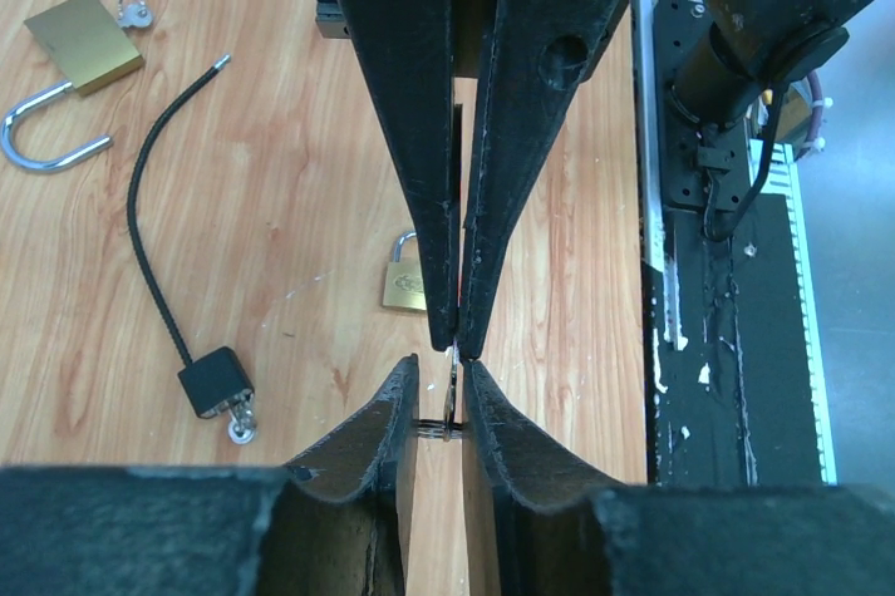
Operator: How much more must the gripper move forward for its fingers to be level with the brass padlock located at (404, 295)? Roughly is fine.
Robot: 0.15 meters
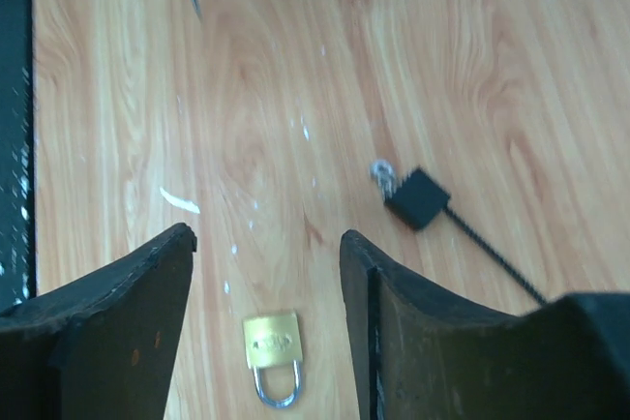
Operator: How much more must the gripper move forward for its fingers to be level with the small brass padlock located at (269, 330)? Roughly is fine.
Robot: 0.02 meters
